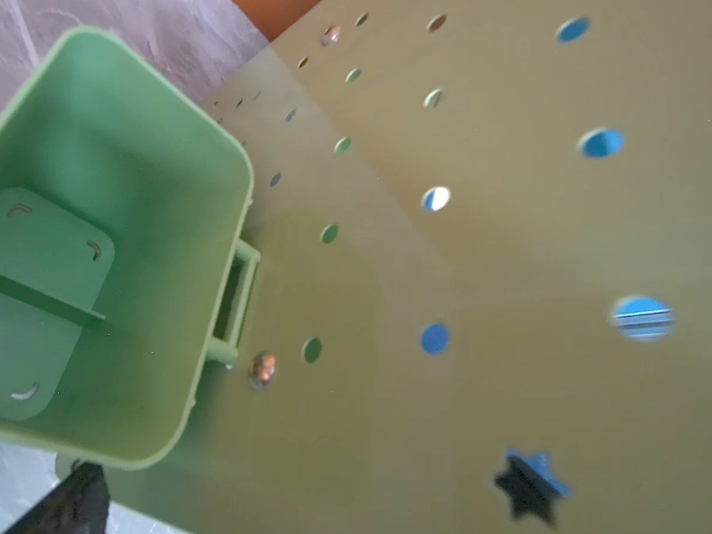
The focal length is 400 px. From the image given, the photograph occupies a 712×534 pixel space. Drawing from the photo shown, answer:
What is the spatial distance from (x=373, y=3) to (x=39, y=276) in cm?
16.7

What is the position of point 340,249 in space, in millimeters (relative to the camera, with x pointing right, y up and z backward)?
(-5, 4, -101)

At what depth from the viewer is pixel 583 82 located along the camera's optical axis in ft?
0.27

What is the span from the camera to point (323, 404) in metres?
0.09

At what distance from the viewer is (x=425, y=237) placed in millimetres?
87

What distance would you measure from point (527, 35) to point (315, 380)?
0.285 feet

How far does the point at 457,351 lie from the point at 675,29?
0.06m

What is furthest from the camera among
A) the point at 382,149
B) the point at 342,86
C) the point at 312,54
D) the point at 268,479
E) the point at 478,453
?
the point at 312,54

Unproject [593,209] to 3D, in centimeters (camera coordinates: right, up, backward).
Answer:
(3.7, 0.9, -7.0)

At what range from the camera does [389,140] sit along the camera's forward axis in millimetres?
108

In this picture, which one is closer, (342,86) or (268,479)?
(268,479)

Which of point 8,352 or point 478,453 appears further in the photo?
point 8,352

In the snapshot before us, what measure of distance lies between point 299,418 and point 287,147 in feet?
0.30

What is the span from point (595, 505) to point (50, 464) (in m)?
0.19

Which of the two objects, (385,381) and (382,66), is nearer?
(385,381)

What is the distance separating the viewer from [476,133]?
9.1cm

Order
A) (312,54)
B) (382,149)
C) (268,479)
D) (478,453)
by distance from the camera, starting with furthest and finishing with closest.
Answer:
(312,54) > (382,149) > (268,479) > (478,453)

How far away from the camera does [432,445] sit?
0.07 meters

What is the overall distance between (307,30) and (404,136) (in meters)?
0.10

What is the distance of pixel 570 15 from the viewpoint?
0.294 ft

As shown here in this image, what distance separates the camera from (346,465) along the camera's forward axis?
0.08 metres

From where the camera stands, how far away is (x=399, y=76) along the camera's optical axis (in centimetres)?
11.8

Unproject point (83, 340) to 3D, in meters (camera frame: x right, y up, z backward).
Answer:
(-0.113, -0.028, -0.152)
